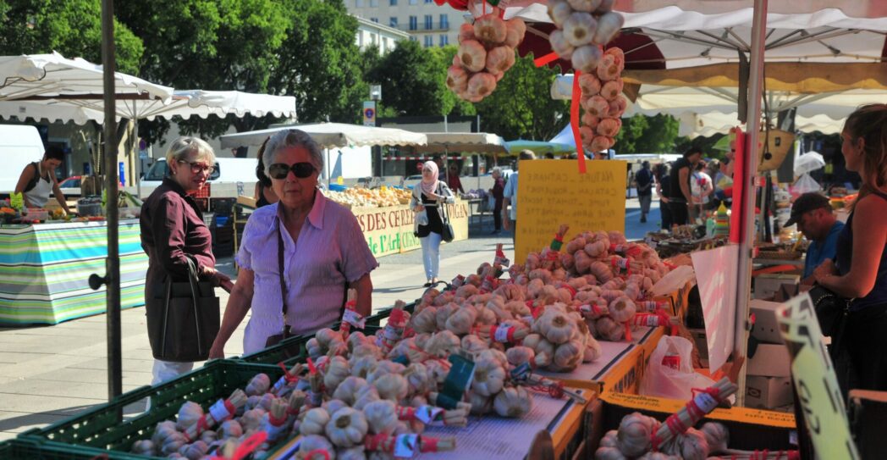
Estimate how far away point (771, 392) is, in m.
4.656
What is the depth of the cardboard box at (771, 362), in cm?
459.4
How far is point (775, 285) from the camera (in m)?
6.410
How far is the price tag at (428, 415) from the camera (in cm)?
167.5
